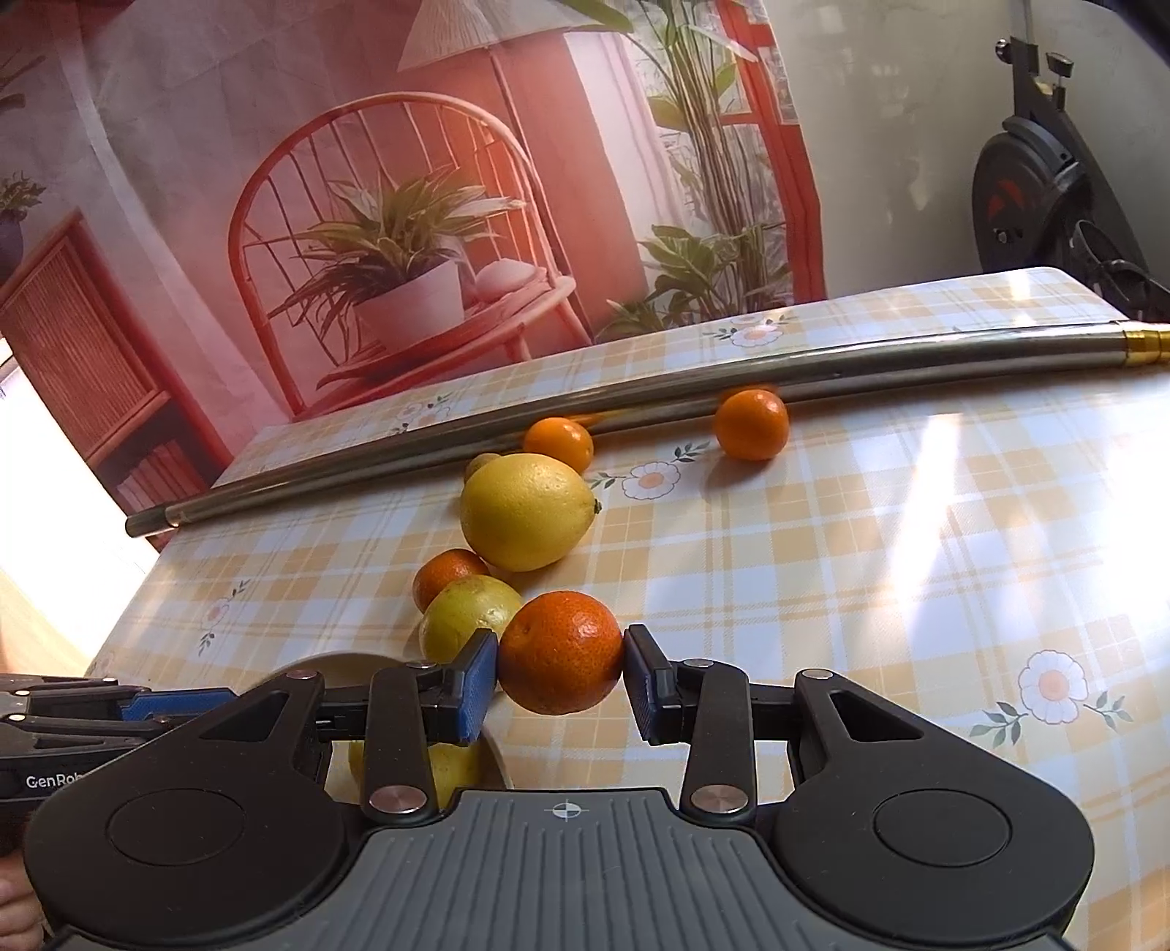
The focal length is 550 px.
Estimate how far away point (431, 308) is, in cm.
66.3
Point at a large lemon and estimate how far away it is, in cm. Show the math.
Pixel: (528, 510)
Opposite edges: (478, 555), (567, 466)
Apparent span = √((567 - 478)² + (555 - 466)²) = 126 px
Physical span ≈ 5.7 cm
Distance = focal length × physical span / apparent span = 550 × 5.7 / 126 = 24.9 cm
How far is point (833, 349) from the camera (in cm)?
26.7
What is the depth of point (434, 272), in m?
0.639
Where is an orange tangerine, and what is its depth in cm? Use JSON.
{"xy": [562, 652], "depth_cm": 12.7}
